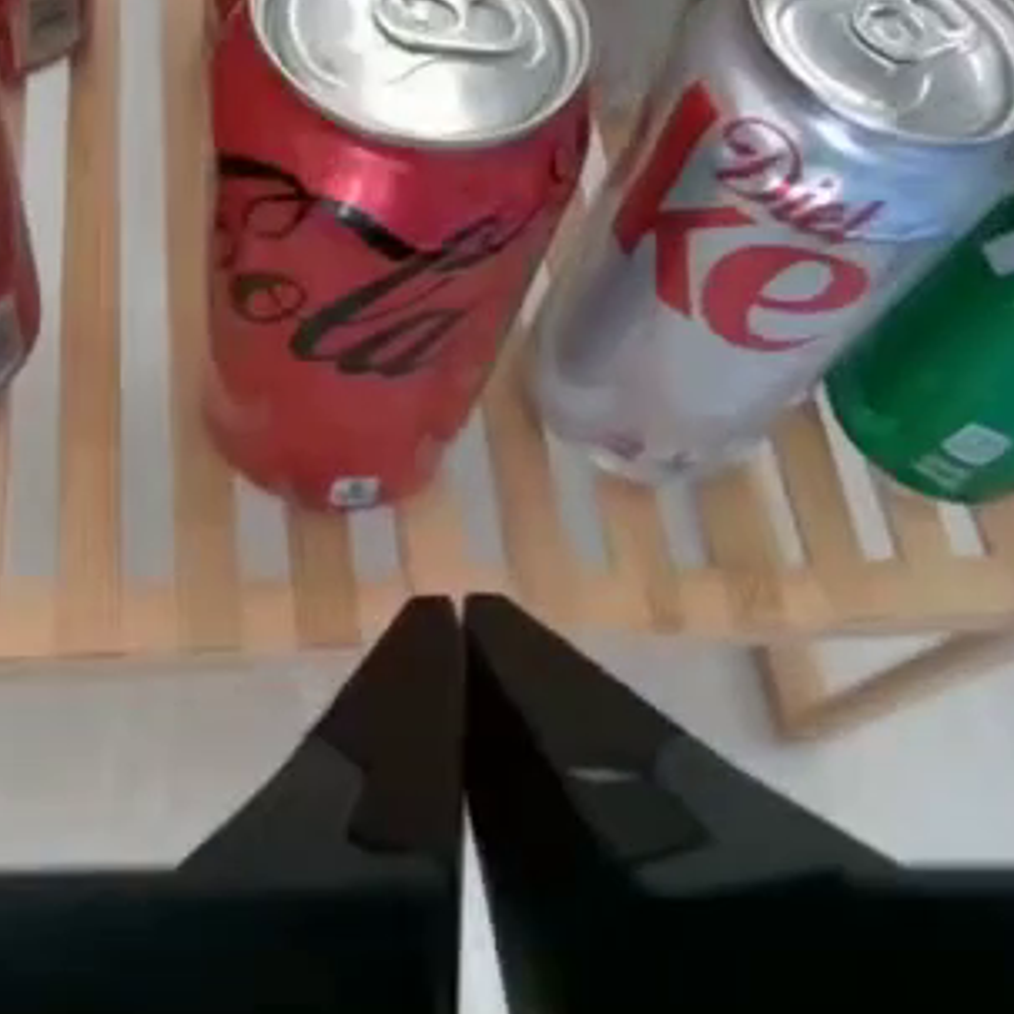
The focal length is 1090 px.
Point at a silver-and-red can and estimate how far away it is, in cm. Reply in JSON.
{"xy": [848, 102], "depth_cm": 17.8}
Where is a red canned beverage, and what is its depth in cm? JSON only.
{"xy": [403, 125], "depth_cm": 15.9}
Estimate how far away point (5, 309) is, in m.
0.234
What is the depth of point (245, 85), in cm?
16.8
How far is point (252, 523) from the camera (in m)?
0.263
